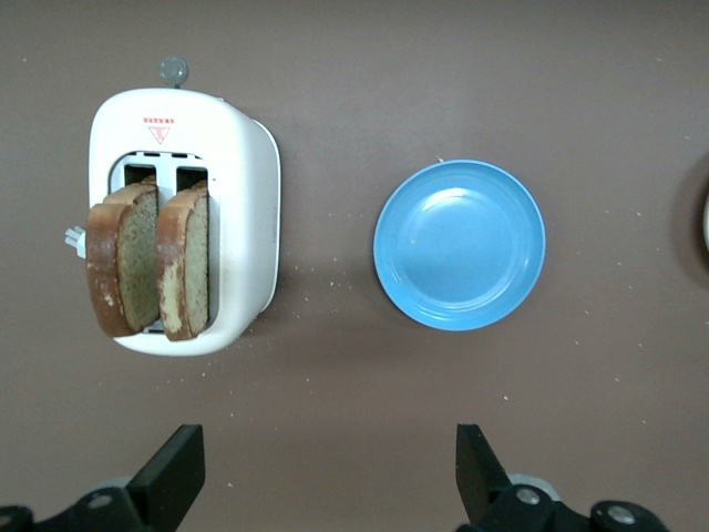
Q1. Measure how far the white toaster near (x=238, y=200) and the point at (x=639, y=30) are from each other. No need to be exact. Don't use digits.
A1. forty-eight centimetres

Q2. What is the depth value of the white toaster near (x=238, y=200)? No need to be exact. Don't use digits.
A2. thirty-five centimetres

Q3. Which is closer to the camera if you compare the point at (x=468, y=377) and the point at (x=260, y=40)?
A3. the point at (x=260, y=40)

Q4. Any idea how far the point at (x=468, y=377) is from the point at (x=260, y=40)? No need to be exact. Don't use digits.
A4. forty-seven centimetres

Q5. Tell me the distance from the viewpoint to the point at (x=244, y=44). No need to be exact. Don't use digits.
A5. forty-seven centimetres

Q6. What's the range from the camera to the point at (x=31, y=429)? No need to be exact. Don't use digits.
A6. fifty-five centimetres

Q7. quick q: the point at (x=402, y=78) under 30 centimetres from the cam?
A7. no

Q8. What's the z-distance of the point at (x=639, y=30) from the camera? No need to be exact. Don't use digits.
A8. forty-eight centimetres

